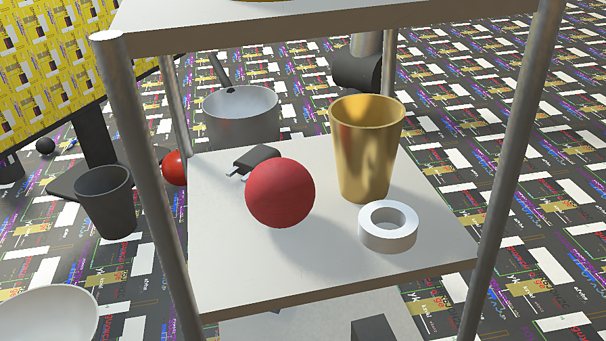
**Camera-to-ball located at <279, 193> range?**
39.2 cm

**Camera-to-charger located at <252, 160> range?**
50.2 cm

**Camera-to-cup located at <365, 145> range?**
40.8 cm

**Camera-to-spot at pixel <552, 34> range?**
27.5 cm

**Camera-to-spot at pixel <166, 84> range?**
49.2 cm

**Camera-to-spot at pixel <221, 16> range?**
24.7 cm

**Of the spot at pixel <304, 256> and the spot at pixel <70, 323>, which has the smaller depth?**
The spot at pixel <304, 256>

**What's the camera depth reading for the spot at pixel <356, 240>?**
41.5 cm

